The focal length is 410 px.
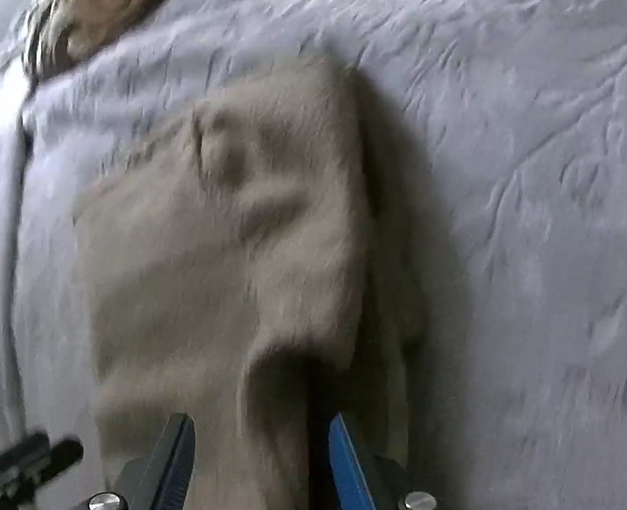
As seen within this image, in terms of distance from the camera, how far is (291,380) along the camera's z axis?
147 mm

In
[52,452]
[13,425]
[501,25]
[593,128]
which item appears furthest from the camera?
[13,425]

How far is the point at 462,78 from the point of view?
0.541ft

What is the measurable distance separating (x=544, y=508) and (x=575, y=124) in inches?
5.38

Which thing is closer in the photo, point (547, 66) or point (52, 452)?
point (547, 66)

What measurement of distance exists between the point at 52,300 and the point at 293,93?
0.348 m

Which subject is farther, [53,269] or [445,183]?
[53,269]

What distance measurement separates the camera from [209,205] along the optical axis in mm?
213

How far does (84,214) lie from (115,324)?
0.129m

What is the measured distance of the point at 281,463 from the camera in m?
0.139

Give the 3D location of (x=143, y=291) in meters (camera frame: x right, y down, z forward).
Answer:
(-0.096, 0.019, 0.221)

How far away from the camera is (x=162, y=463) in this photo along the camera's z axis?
84 mm

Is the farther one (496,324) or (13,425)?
(13,425)

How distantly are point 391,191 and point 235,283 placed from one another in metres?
0.080

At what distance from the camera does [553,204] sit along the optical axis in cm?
13.3

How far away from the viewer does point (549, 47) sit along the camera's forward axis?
14.0 centimetres

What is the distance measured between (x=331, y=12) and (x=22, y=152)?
668 mm

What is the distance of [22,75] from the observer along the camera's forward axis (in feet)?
2.391

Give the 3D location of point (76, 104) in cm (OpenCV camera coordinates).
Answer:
(-26.4, -18.6, 40.3)

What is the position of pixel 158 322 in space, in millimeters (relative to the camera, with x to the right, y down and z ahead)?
(-82, 35, 208)

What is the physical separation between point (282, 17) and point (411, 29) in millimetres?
101

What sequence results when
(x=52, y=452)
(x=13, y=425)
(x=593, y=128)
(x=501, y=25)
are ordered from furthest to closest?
1. (x=13, y=425)
2. (x=52, y=452)
3. (x=501, y=25)
4. (x=593, y=128)

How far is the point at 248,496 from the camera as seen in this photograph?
0.154 metres
